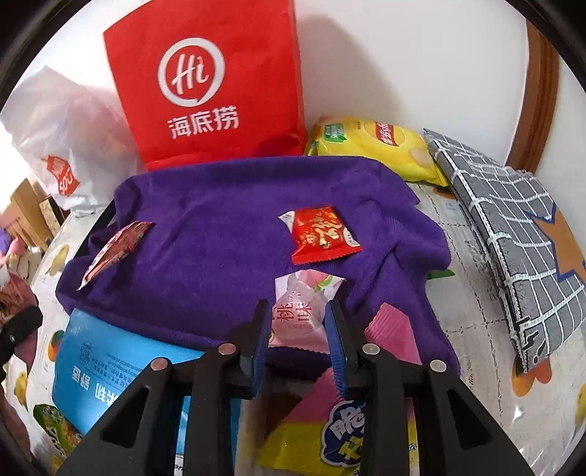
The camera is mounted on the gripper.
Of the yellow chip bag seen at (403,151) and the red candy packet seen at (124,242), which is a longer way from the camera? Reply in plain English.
Of the pair the yellow chip bag seen at (403,151) and the red candy packet seen at (124,242), the one farther out is the yellow chip bag.
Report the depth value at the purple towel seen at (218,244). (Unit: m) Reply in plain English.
The purple towel seen at (218,244) appears at a camera distance of 0.204 m.
